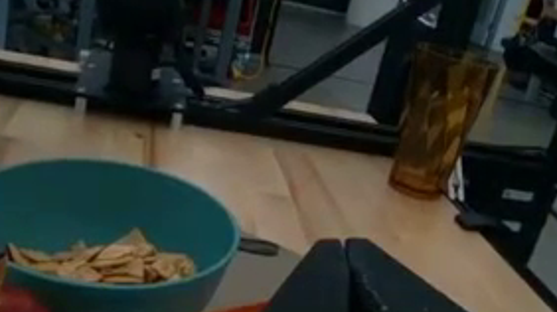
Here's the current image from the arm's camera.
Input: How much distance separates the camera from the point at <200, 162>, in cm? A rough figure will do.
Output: Roughly 65 cm.
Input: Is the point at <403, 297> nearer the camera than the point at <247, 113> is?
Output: Yes.
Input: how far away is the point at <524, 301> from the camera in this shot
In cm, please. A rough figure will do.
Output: Roughly 53 cm.
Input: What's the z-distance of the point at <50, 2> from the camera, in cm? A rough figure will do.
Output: Roughly 286 cm.
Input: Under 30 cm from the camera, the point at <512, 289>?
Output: No.
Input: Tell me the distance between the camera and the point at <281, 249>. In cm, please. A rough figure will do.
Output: Roughly 52 cm.
